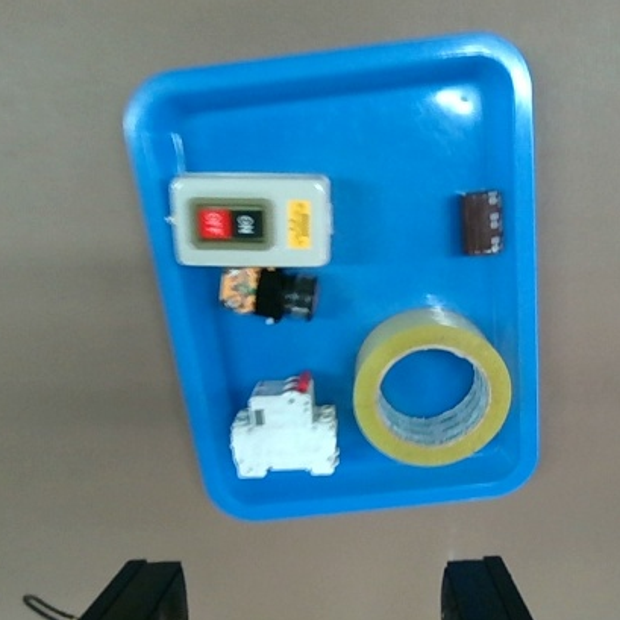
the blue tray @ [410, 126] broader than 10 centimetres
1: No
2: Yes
2: Yes
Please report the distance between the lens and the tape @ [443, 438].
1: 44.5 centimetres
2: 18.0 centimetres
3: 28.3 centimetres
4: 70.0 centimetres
1: 44.5 centimetres
